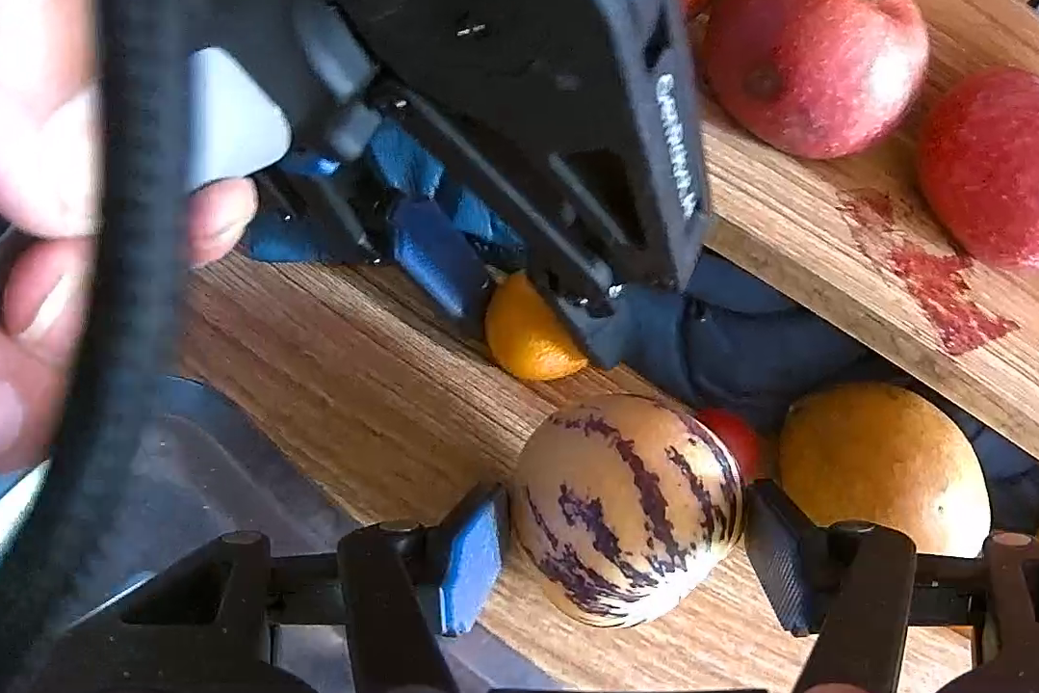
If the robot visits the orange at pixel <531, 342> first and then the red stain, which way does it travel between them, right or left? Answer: Right.
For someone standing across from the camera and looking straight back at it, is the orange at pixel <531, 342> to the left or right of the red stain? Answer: Right.
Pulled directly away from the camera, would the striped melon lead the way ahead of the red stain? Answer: No.
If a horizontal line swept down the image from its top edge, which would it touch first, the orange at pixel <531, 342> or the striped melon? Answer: The orange.
